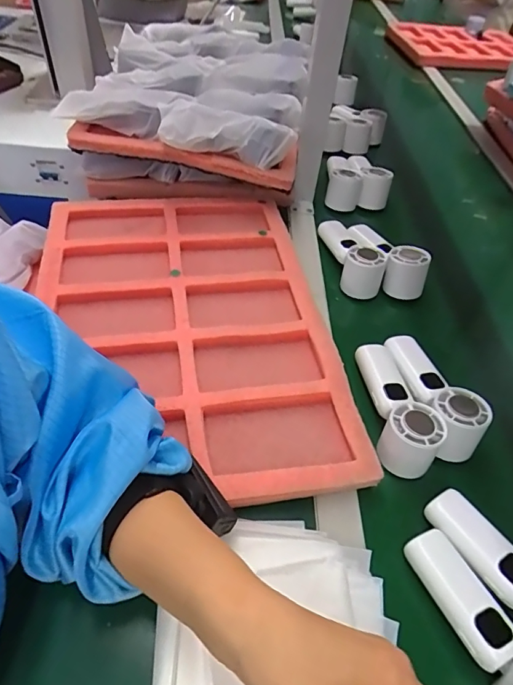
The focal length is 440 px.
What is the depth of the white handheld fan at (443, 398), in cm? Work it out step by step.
Edge pixels: (407, 335), (465, 461)
True span ≈ 15.5 cm
Span in pixels = √((465 − 407)² + (461 − 335)²) = 139 px
Distance from the camera = focal length × true span ÷ span in pixels = 440 × 15.5 ÷ 139 = 49.1 cm
